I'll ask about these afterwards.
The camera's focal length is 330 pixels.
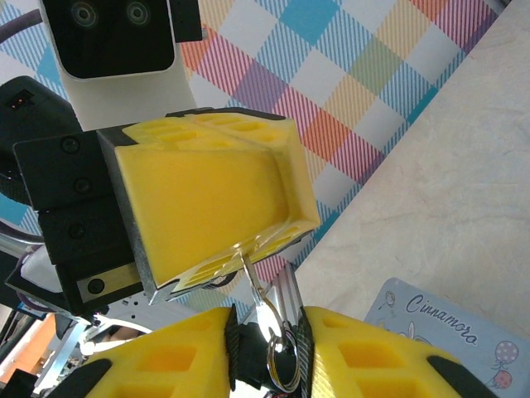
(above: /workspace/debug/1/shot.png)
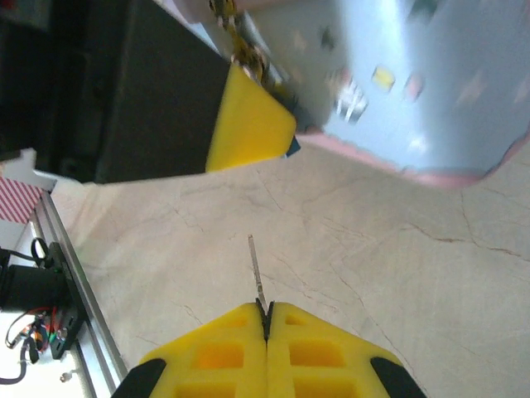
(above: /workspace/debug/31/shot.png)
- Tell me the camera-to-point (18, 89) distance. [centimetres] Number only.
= 8.1
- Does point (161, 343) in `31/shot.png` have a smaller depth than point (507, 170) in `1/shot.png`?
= Yes.
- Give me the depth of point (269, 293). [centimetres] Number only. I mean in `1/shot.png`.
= 83.9
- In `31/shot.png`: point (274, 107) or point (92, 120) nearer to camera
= point (92, 120)
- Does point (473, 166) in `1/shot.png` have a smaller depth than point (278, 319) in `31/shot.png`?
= No.
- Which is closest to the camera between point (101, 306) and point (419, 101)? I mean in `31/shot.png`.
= point (419, 101)
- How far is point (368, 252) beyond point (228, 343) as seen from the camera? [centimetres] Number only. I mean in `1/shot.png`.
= 49.2
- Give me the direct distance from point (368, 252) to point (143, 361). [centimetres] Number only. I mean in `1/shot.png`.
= 55.2
